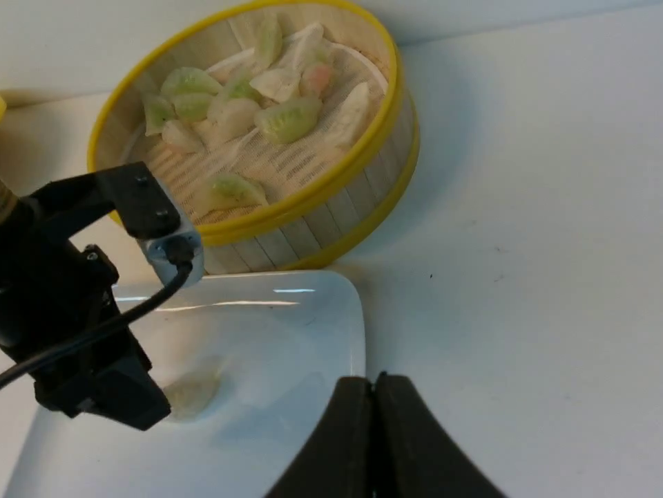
Is it pixel (49, 79) or the plate at (284, 331) that's farther from the camera?
Pixel (49, 79).
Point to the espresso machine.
Not visible.
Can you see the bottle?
No.
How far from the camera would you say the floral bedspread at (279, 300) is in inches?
Not in frame.
